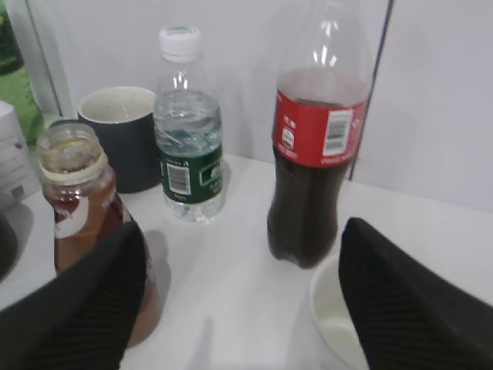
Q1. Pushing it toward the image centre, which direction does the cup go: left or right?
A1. right

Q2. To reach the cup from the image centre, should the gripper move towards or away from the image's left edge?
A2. towards

